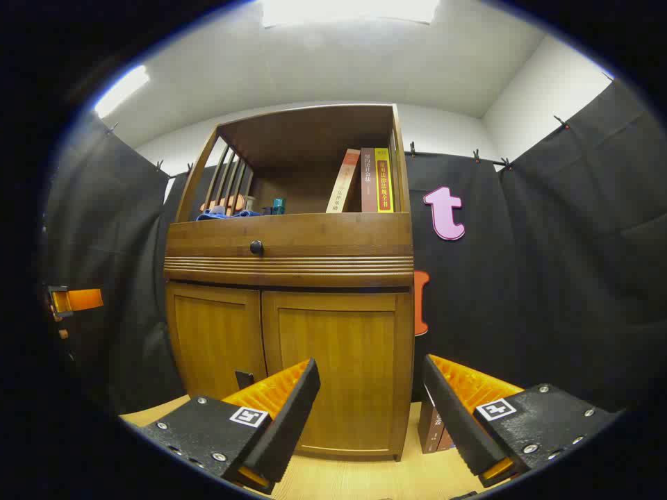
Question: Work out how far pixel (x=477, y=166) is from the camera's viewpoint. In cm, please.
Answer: 96.8

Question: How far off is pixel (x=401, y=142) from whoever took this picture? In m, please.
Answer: 0.487

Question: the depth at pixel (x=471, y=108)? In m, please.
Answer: 1.646

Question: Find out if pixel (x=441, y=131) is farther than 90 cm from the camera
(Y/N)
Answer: Y

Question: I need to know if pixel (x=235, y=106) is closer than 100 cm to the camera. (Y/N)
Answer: N

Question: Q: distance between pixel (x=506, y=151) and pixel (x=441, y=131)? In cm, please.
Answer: 67.6

